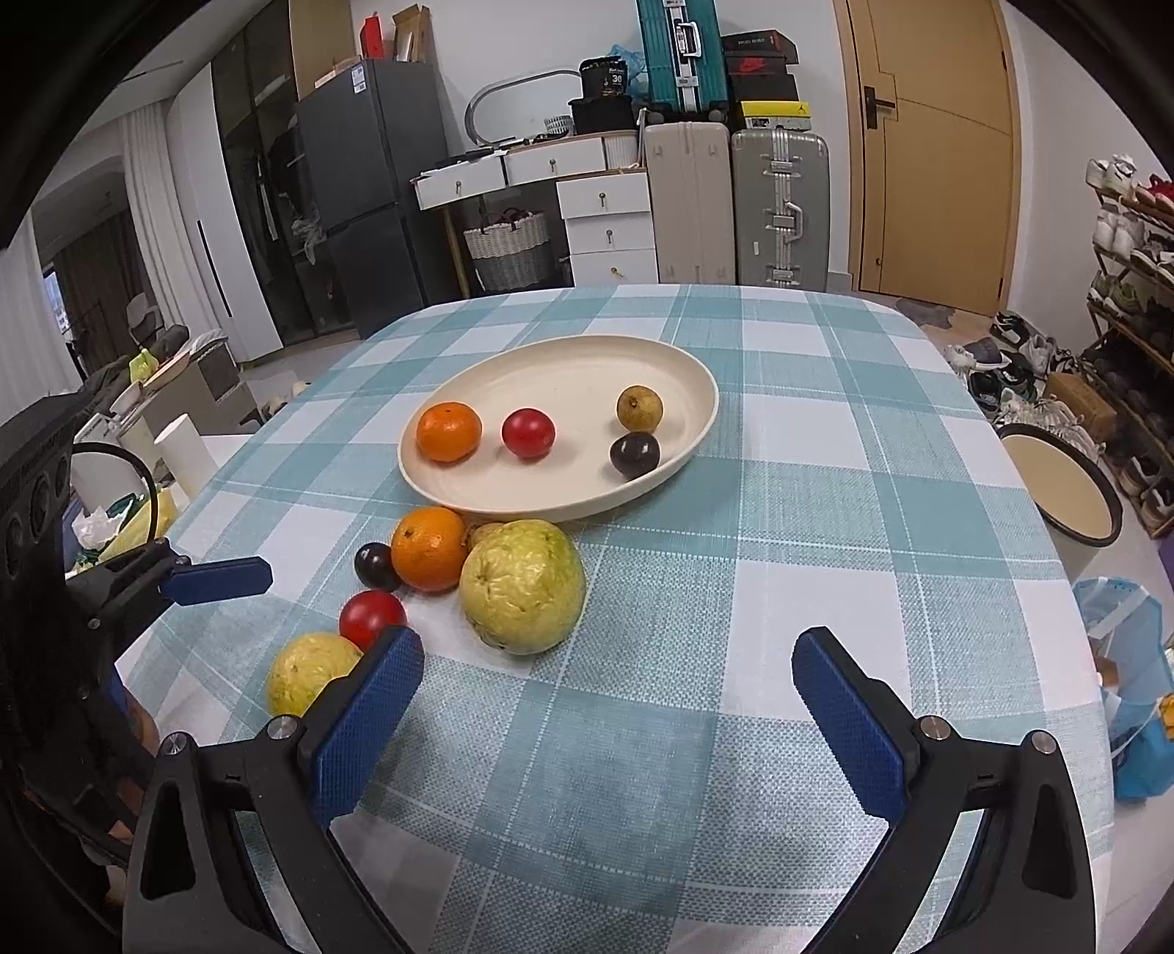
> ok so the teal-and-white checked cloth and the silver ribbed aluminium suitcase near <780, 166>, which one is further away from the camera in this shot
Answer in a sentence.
Of the pair the teal-and-white checked cloth and the silver ribbed aluminium suitcase near <780, 166>, the one farther out is the silver ribbed aluminium suitcase.
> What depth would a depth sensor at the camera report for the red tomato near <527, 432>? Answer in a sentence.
The red tomato near <527, 432> lies at roughly 26.3 cm from the camera.
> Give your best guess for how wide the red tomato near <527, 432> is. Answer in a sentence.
The red tomato near <527, 432> is approximately 3.2 cm in width.
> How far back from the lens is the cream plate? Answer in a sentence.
From the lens, the cream plate is about 34.7 cm away.
